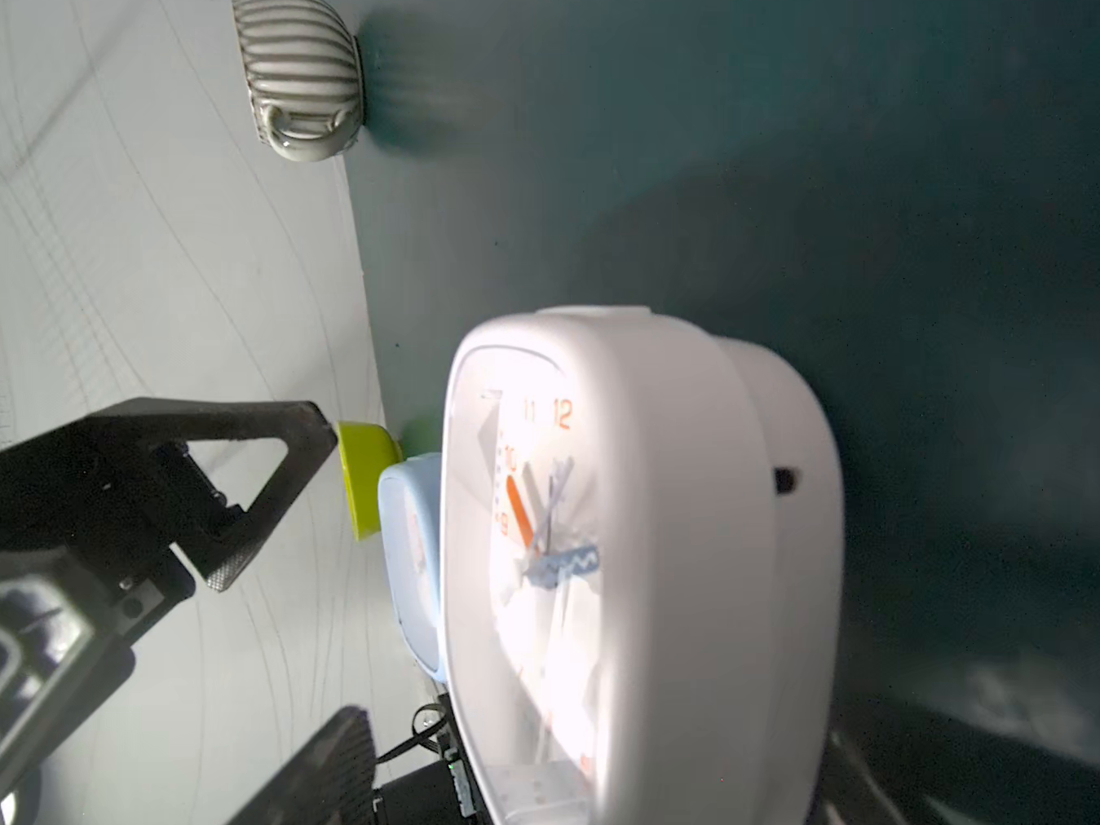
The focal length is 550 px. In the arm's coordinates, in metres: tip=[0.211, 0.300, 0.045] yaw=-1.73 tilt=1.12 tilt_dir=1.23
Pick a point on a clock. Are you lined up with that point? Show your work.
Clock: pixel (644, 480)
Spot straight below the gripper: (747, 672)
Gap right in the picture ≈ 0.016 m, ignoring height (the point only appears left of the landing spot because of the viewpoint)
Gap up in the picture ≈ 0.051 m
Picture right, in the arm's axes = (cos(yaw), sin(yaw)) = (cos(-1.73), sin(-1.73)) = (-0.159, -0.987)
Picture up, in the arm's axes = (-sin(yaw), cos(yaw)) = (0.987, -0.159)
Move = gap right × picture right + gap up × picture up = 0.016 × (-0.159, -0.987) + 0.051 × (0.987, -0.159) = (0.048, -0.024) m
Goal = tip + move = (0.211, 0.300) + (0.048, -0.024) = (0.259, 0.276) m
Length of the move = √(0.048² + (-0.024)²) = 0.054 m
Lined up (within 0.02 m)? 0.054 ≥ 0.02, so no
